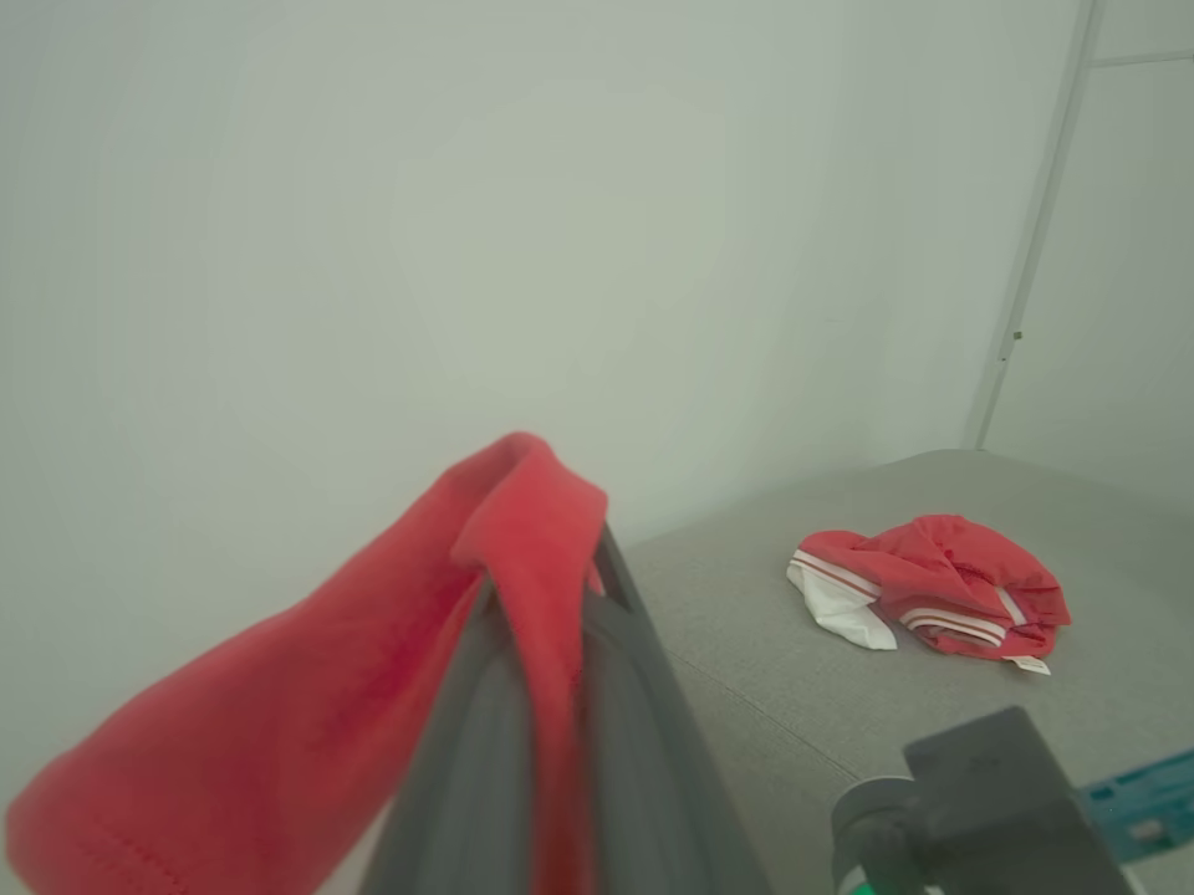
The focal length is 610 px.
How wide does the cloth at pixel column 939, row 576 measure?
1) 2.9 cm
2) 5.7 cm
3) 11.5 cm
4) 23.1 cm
3
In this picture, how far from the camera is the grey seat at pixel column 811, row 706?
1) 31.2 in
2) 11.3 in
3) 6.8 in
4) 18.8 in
4
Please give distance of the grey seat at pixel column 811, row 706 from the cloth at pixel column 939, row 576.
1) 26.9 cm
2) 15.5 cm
2
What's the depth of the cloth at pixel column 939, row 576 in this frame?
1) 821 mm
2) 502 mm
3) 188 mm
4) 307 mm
2
